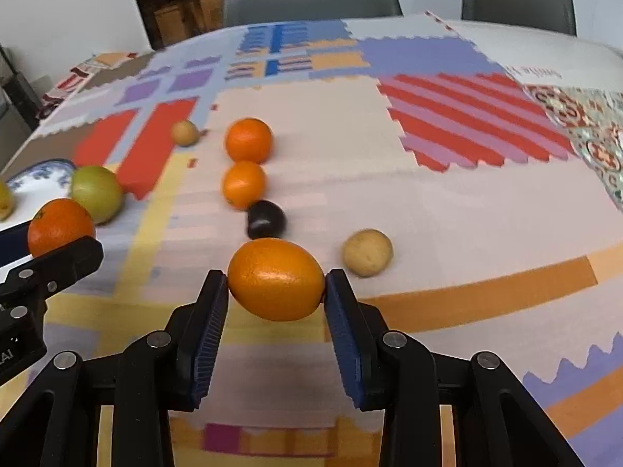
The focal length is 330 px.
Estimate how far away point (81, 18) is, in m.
1.30
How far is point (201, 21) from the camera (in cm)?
118.4
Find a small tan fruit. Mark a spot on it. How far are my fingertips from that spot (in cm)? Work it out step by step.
Where the fingertips would meet: at (278, 281), depth: about 12.9 cm
Small tan fruit: at (368, 250), depth: about 16.5 cm
Forward = object depth - fingertip depth = 16.5 - 12.9 = 3.6 cm
Right of the fingertips: about 4.8 cm
Down from the fingertips: about -0.5 cm
Total distance = sqrt(forward^2 + right^2 + down^2) = sqrt(3.6^2 + 4.8^2 + (-0.5)^2) = 6.0 cm
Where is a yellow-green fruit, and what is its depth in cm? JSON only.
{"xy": [96, 188], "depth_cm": 22.3}
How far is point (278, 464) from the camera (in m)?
0.11
